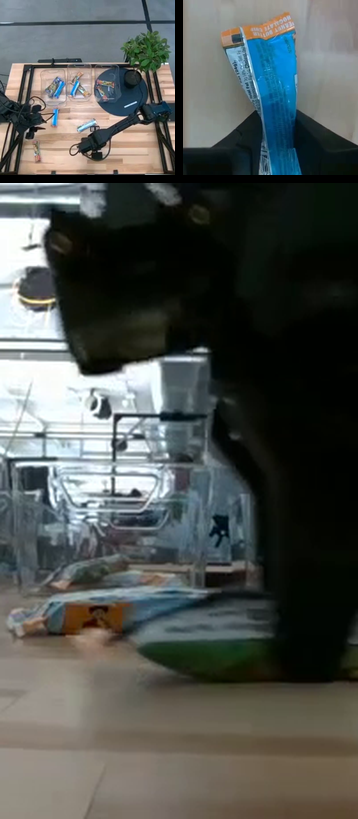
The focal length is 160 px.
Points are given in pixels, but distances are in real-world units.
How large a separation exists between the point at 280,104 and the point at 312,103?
0.034 m

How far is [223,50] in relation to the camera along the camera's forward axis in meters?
0.096

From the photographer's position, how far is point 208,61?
9.7 centimetres

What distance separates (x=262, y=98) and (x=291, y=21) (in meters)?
0.047

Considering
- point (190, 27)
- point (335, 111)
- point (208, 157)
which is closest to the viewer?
point (208, 157)

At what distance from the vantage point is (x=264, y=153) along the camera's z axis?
0.290 feet

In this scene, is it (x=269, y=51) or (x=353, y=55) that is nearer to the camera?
(x=269, y=51)

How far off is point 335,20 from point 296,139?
74mm

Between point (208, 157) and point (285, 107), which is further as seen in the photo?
point (285, 107)

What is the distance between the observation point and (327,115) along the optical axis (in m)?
0.113

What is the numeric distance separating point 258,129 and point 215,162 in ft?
0.144

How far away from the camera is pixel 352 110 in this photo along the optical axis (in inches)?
4.46

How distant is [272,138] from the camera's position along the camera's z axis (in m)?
0.086

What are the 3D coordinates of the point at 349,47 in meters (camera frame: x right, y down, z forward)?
(0.049, -0.025, 0.102)

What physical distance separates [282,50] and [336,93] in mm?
52

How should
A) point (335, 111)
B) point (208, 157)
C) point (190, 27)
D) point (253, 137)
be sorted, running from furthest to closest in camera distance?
point (335, 111) > point (190, 27) > point (253, 137) > point (208, 157)

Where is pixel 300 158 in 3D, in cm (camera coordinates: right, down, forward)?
(1.5, 3.7, 8.2)

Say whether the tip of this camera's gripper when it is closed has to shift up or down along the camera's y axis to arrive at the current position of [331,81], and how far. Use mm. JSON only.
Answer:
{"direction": "up", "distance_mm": 23}

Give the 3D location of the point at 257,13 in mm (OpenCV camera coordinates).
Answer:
(-8, -44, 93)

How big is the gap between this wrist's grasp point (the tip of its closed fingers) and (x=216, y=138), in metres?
0.046

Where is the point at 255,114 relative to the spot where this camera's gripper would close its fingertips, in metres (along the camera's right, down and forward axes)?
(-0.013, -0.003, -0.015)

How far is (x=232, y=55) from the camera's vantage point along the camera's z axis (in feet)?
0.270

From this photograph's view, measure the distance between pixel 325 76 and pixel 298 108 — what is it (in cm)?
2.8

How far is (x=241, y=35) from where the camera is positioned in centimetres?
8.1

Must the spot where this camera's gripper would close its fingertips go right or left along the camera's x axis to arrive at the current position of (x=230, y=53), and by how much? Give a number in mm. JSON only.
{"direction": "left", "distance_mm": 25}

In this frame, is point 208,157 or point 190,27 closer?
point 208,157

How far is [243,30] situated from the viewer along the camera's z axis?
8.2cm
